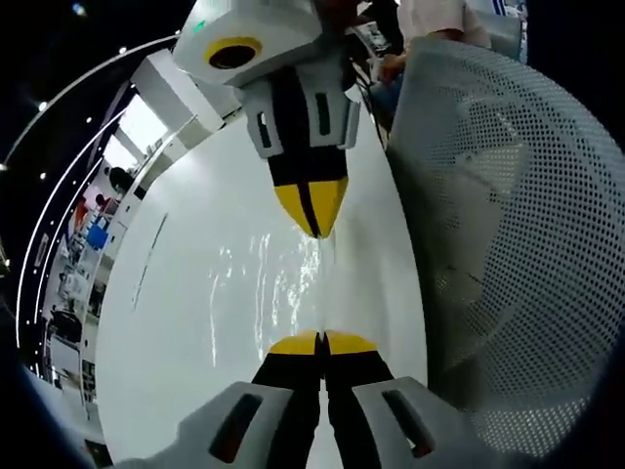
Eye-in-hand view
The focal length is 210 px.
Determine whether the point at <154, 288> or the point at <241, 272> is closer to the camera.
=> the point at <241, 272>
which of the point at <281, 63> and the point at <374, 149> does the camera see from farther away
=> the point at <374, 149>
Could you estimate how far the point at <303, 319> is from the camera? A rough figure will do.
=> roughly 0.18 metres
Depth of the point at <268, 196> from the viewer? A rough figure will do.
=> roughly 0.30 metres
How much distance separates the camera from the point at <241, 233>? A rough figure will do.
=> roughly 0.29 metres
